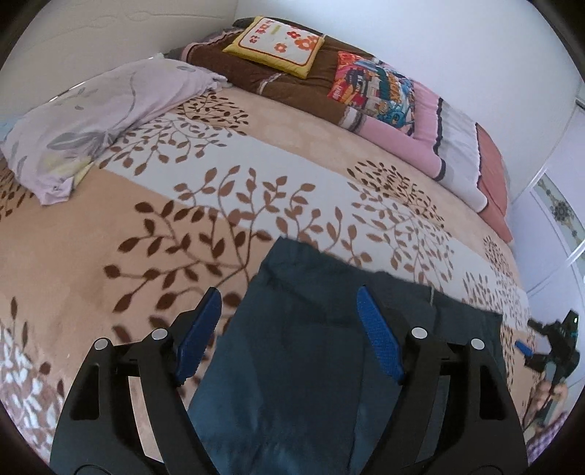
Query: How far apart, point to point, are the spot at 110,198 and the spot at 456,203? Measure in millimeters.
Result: The direct distance between the spot at 110,198 and the spot at 456,203 works out to 1044 millimetres.
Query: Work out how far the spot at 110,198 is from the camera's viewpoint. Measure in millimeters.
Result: The range from the camera to the spot at 110,198 is 256 millimetres.
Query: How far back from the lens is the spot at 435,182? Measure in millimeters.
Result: In this image, the depth of the spot at 435,182 is roughly 729 millimetres.
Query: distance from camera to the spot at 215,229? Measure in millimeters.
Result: The z-distance from the camera to the spot at 215,229 is 292 millimetres.
